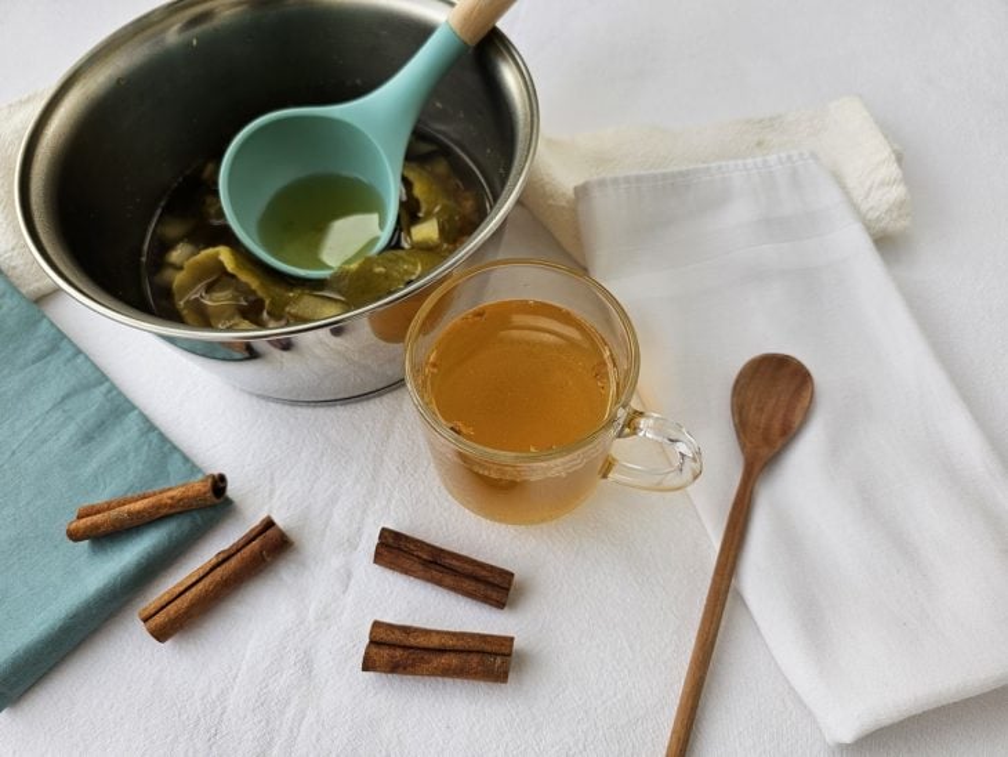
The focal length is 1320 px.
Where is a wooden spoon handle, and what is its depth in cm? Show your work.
Pixel: (713, 612)
Opposite edges: (674, 756), (751, 463)
Size in pixels = √((751 − 674)² + (756 − 463)²) = 303 px
True size ≈ 12.1 cm
Depth = focal length × true size / size in pixels = 1320 × 12.1 / 303 = 52.7 cm
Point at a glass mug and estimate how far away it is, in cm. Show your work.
Pixel: (524, 387)
Opposite edges: (435, 290), (653, 489)
Size in pixels = √((653 − 435)² + (489 − 290)²) = 295 px
True size ≈ 11.8 cm
Depth = focal length × true size / size in pixels = 1320 × 11.8 / 295 = 52.8 cm
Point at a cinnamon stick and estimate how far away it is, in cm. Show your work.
Pixel: (145, 507)
Opposite edges: (66, 529), (227, 484)
Size in pixels = √((227 − 66)² + (529 − 484)²) = 167 px
True size ≈ 6.9 cm
Depth = focal length × true size / size in pixels = 1320 × 6.9 / 167 = 54.5 cm
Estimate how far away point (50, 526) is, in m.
0.549
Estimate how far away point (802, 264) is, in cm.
59.2
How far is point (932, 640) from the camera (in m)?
0.515
